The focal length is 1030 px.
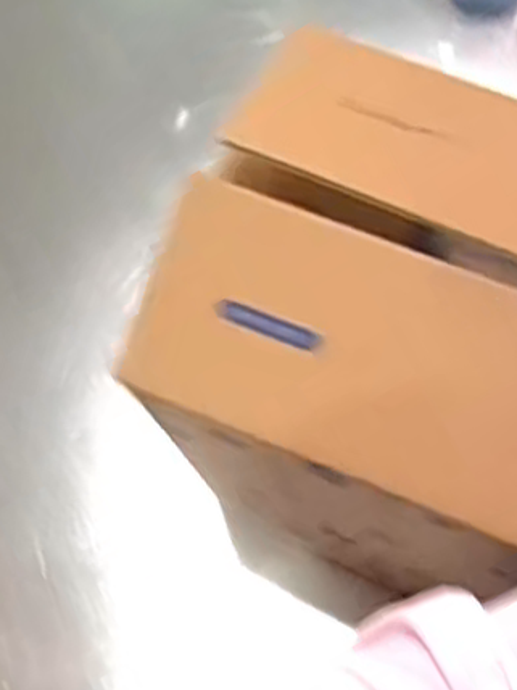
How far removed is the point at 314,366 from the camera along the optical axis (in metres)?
0.459

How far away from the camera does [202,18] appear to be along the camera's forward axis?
3.042ft

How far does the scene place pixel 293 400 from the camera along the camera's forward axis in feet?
1.507

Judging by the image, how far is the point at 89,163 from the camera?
37.46 inches

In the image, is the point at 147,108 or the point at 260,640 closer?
the point at 260,640

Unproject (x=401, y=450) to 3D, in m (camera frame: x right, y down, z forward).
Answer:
(0.063, 0.046, 0.444)

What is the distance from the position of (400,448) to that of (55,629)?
1.423 ft

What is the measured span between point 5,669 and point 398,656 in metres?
0.490

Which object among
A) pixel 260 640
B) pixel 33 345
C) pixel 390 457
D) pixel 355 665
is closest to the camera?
pixel 355 665

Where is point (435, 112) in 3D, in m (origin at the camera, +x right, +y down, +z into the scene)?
(0.084, -0.110, 0.490)

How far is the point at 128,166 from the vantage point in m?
0.937

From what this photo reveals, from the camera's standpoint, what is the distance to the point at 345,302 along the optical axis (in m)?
0.455

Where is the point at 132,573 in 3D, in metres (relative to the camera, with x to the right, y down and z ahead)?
(-0.096, 0.174, 0.784)

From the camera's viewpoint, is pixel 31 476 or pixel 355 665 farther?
pixel 31 476

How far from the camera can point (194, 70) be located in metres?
0.932

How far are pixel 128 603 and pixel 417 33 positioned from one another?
23.10 inches

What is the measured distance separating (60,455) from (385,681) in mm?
507

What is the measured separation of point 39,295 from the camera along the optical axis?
914 millimetres

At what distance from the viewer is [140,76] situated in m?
0.948

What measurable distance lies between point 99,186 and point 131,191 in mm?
35

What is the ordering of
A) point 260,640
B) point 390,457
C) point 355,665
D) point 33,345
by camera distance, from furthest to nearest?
point 33,345, point 260,640, point 390,457, point 355,665

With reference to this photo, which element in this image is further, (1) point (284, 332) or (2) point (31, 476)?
(2) point (31, 476)

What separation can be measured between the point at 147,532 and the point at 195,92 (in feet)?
1.290
